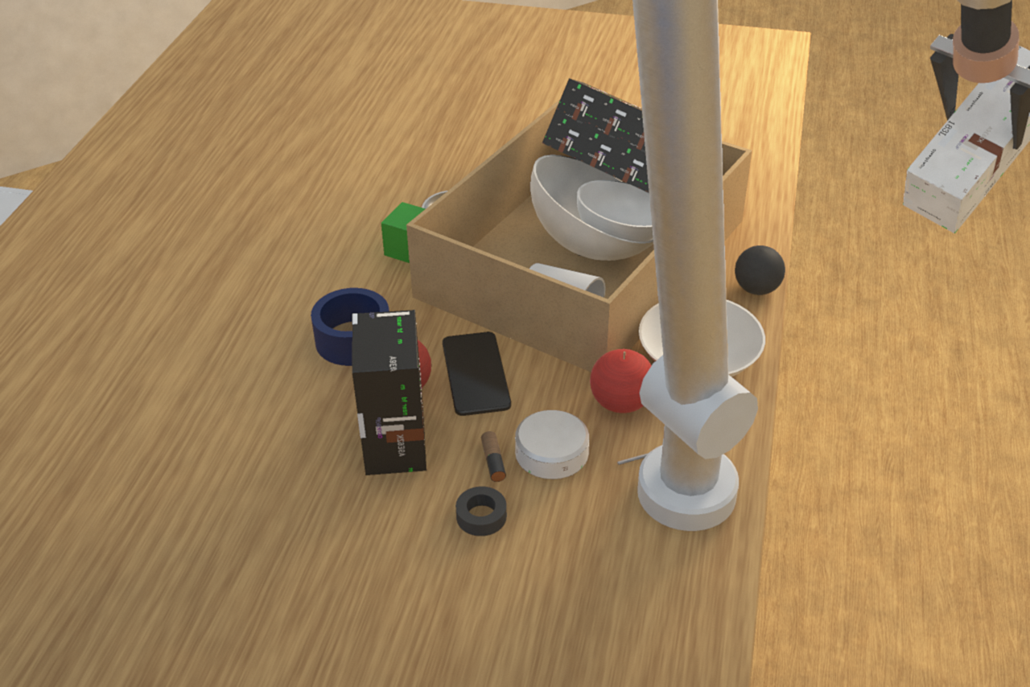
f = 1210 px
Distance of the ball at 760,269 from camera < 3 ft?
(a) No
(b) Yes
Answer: a
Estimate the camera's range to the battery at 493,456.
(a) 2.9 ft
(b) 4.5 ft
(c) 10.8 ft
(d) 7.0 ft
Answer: b
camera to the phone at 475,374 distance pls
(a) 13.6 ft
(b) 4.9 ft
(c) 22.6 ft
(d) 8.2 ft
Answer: b
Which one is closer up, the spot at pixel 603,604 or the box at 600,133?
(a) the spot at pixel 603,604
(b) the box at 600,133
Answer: a
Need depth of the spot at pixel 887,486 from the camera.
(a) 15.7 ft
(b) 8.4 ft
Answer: b
